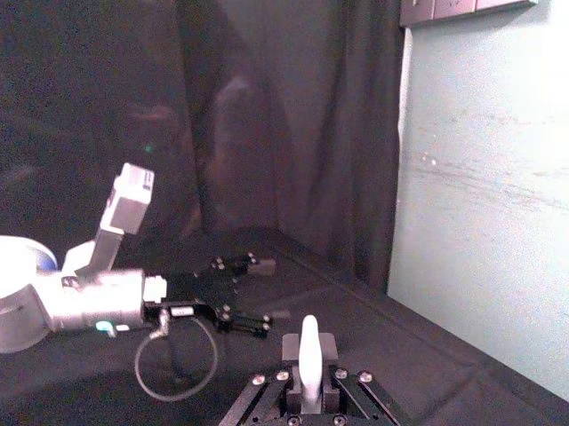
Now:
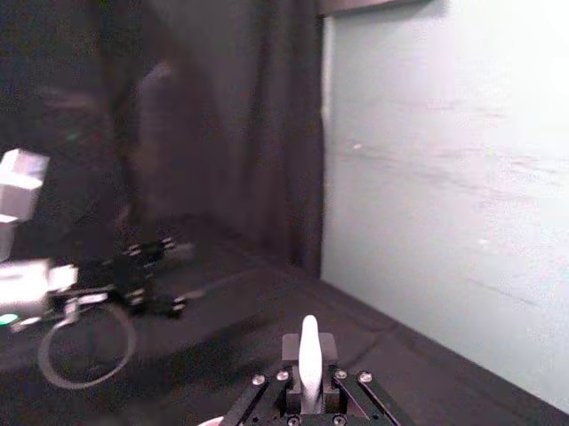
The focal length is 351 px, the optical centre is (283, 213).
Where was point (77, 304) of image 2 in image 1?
[170, 317]
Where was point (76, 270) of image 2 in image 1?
[166, 282]
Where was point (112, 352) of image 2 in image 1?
[193, 365]
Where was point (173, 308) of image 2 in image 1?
[261, 327]
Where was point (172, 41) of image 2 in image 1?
[250, 56]
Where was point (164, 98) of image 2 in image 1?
[239, 112]
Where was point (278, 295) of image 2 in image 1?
[356, 317]
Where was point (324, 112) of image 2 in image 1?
[399, 126]
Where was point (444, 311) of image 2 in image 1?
[533, 347]
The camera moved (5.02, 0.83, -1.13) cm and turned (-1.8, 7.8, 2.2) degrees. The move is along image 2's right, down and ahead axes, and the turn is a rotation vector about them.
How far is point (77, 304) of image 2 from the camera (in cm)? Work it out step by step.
Match in image 1: (170, 317)
Lens distortion: small
Without the rotation = (170, 317) rotated by (1.8, -7.8, -2.2) degrees = (120, 316)
Shift in x = 120 − 77 = 43 px
Pixels from centre = 120 − 283 = -163 px
Depth = (focal length × move right − pixels from centre × move ahead) / shift = (351 × 5.02 − (-163) × (-1.13)) / 43 = (1762.02 − 184.19) / 43 = 1577.83 / 43 = 36.7 cm
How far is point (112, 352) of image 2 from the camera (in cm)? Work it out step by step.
Match in image 1: (193, 365)
Lens distortion: small
Without the rotation = (193, 365) rotated by (1.8, -7.8, -2.2) degrees = (148, 363)
Shift in x = 148 − 112 = 36 px
Pixels from centre = 148 − 283 = -135 px
Depth = (focal length × move right − pixels from centre × move ahead) / shift = (351 × 5.02 − (-135) × (-1.13)) / 36 = (1762.02 − 152.55) / 36 = 1609.47 / 36 = 44.7 cm
